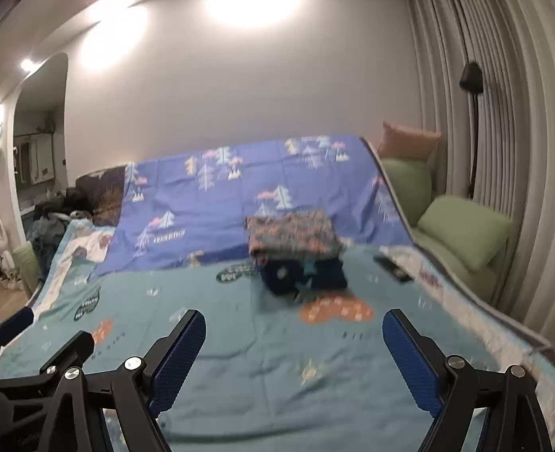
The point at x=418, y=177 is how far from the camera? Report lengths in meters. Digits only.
1.321
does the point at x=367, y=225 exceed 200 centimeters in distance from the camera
Nope.
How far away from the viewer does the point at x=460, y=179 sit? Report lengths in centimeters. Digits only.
117.9
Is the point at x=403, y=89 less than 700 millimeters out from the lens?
Nope.
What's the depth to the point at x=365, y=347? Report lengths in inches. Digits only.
14.7
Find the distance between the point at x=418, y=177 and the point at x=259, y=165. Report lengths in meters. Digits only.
0.971
